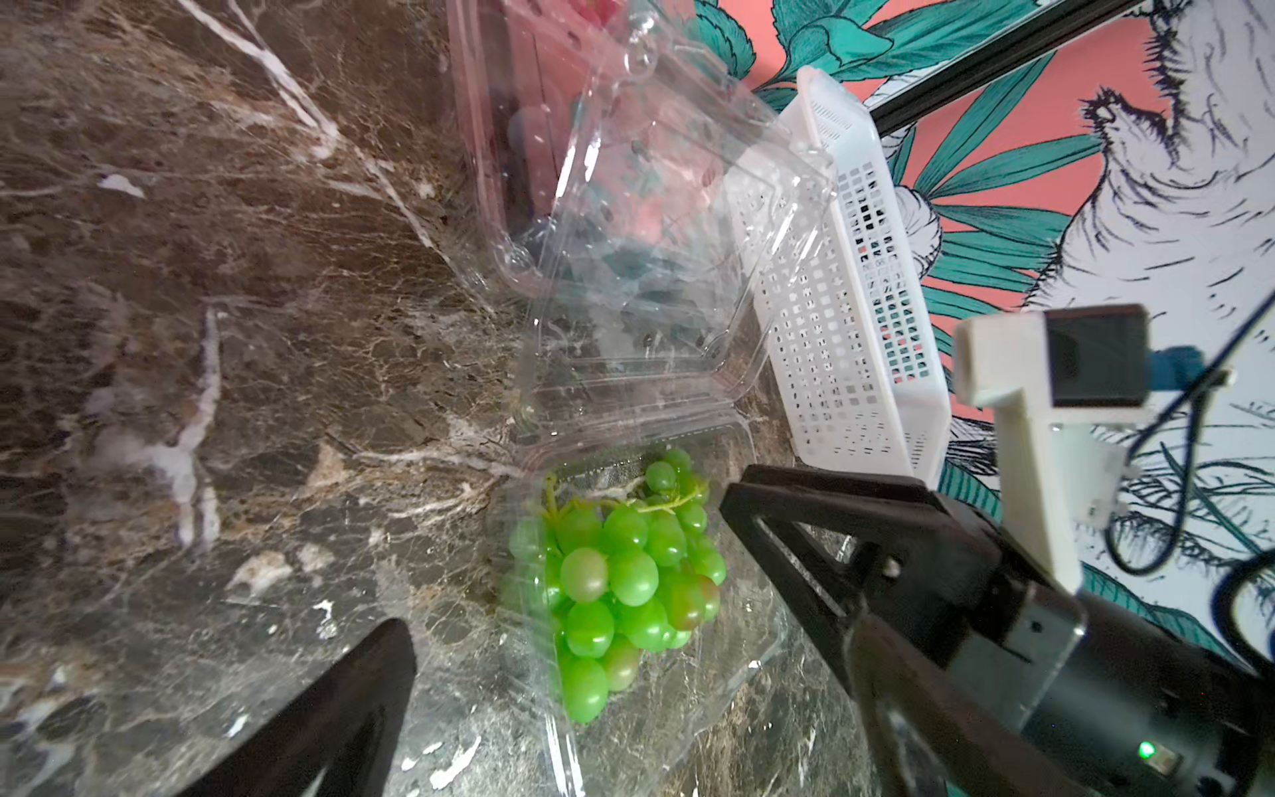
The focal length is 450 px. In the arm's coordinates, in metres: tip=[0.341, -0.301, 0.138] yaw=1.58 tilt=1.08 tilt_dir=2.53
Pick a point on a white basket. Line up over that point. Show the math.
White basket: at (852, 347)
Going straight down, the gripper lands at: (399, 600)
Error right in the picture ≈ 0.287 m
Error up in the picture ≈ 0.161 m
Picture right, in the arm's axes = (cos(yaw), sin(yaw)) = (cos(1.58), sin(1.58)) = (-0.009, 1.000)
Picture up, in the arm's axes = (-sin(yaw), cos(yaw)) = (-1.000, -0.009)
Move = error right × picture right + error up × picture up = 0.287 × (-0.009, 1.000) + 0.161 × (-1.000, -0.009) = (-0.164, 0.286) m
Goal = tip + move = (0.341, -0.301) + (-0.164, 0.286) = (0.177, -0.015) m
Length of the move = √((-0.164)² + 0.286²) = 0.330 m
Lined up to begin with (within 0.02 m)? 0.330 ≥ 0.02, so no
